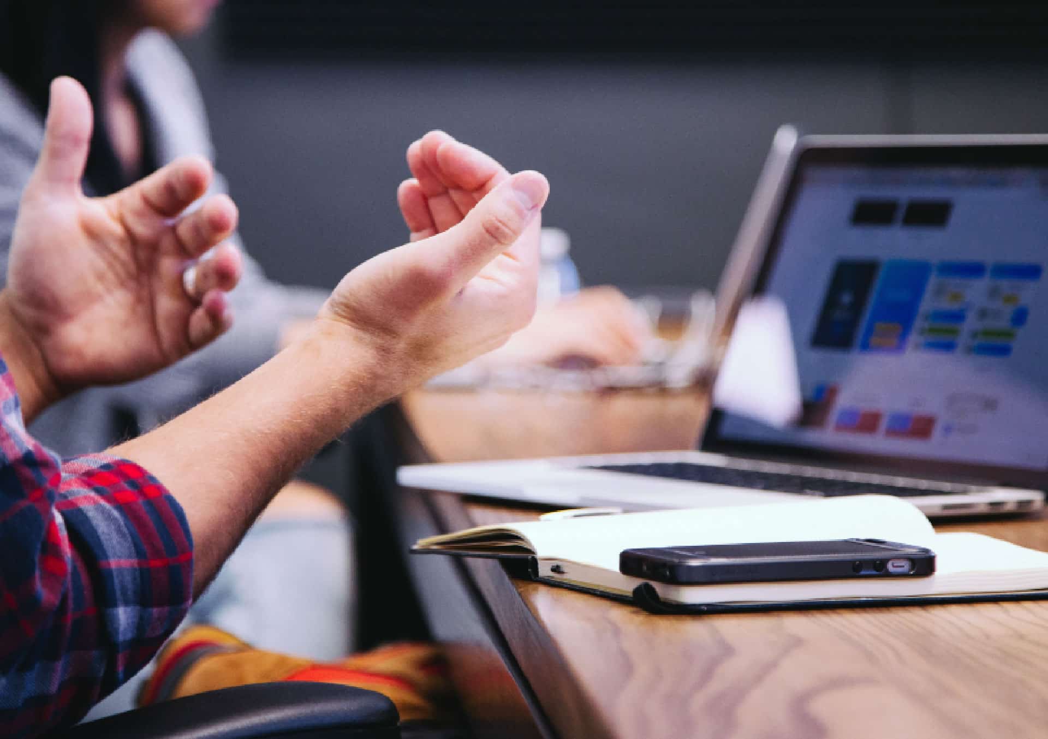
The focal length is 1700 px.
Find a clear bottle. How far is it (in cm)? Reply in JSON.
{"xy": [557, 266], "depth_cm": 205.5}
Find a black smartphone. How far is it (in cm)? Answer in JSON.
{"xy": [779, 561], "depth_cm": 73.5}
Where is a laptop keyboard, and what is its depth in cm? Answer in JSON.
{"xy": [793, 481], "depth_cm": 104.3}
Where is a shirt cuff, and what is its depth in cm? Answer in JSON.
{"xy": [129, 553], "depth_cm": 80.9}
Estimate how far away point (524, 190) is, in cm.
87.6
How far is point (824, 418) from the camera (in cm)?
113.8
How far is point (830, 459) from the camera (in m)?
1.117
